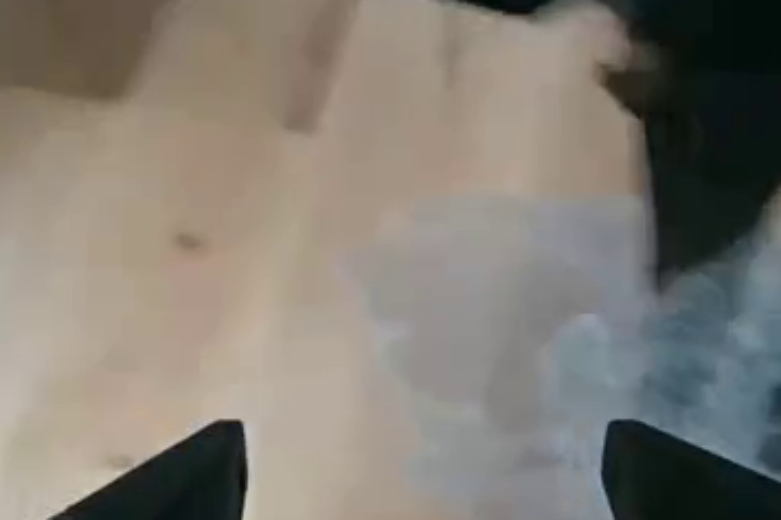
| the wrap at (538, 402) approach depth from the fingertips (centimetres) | 14.4 |
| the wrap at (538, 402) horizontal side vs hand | right |
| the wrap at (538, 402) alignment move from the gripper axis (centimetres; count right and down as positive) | (5.3, 6.1) |
